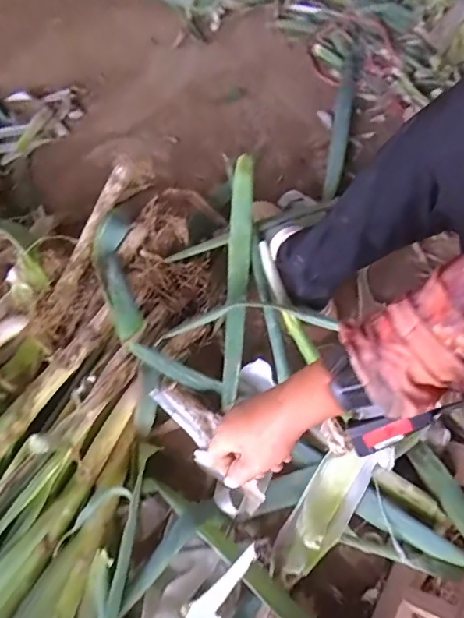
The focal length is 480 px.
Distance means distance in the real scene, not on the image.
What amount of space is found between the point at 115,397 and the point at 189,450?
4.97 inches

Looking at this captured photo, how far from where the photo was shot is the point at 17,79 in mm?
1141

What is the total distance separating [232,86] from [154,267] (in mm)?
602

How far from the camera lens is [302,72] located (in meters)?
1.159

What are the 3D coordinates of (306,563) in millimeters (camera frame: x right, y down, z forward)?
(90, 305, 569)

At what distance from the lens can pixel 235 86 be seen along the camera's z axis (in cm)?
110.4

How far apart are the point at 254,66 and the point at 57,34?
0.485 m

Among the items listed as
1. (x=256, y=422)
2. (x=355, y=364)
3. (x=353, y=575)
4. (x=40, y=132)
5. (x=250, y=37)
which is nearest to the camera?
(x=355, y=364)

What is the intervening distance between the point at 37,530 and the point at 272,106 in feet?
3.154

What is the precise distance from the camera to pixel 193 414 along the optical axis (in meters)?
0.667

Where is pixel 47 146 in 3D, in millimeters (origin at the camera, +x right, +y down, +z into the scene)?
(-377, -331, 995)

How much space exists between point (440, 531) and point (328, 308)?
337 millimetres

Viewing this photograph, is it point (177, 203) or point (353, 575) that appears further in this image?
point (177, 203)

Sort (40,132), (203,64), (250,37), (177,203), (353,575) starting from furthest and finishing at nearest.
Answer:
(250,37), (203,64), (40,132), (177,203), (353,575)

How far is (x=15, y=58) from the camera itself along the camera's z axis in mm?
1154

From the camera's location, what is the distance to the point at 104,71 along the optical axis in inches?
45.68

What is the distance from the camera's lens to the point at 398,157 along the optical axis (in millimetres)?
477

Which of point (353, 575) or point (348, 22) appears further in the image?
point (348, 22)

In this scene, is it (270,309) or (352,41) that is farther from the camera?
(352,41)

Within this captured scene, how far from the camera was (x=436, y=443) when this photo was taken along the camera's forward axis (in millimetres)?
664

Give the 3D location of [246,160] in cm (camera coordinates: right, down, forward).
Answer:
(2.3, -23.8, 78.2)

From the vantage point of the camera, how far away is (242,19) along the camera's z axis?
1.295 metres

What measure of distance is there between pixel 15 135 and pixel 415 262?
0.822 metres
